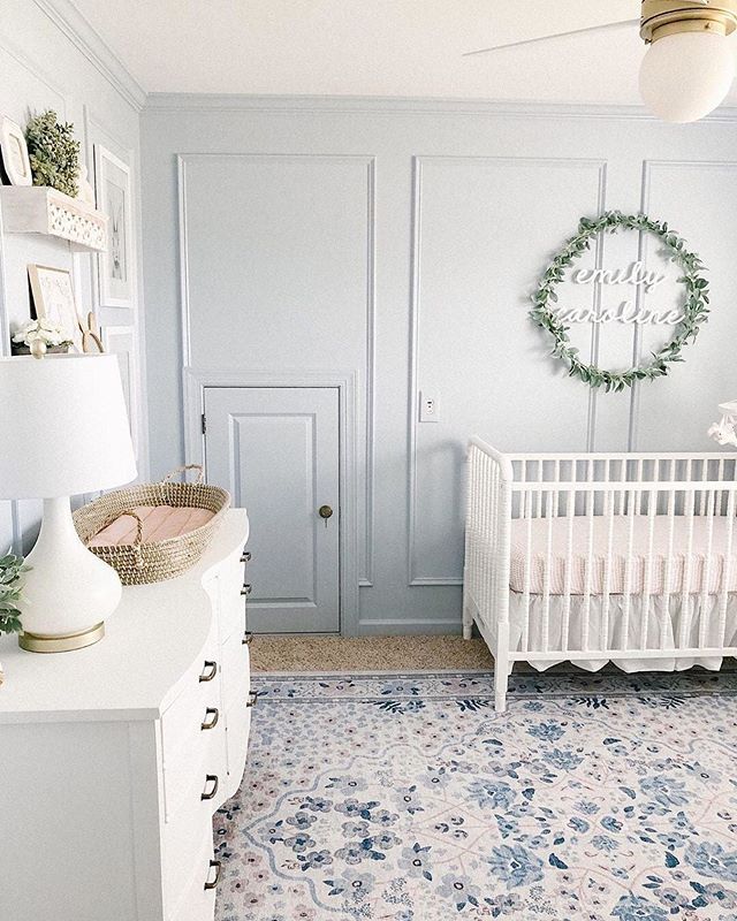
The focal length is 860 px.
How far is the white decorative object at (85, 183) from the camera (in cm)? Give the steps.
Opposite edges: (84, 165), (84, 203)
Actual size ~ 10.7 cm
Size in pixels = 203 - 165 = 38 px
Depth = focal length * actual size / size in pixels = 860 * 10.7 / 38 = 242.2 cm
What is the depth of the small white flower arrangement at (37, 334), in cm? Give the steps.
Opposite edges: (11, 340), (63, 331)
Actual size ~ 13.0 cm
Size in pixels = sqrt((63 - 11)**2 + (340 - 331)**2) = 53 px
Depth = focal length * actual size / size in pixels = 860 * 13.0 / 53 = 210.9 cm
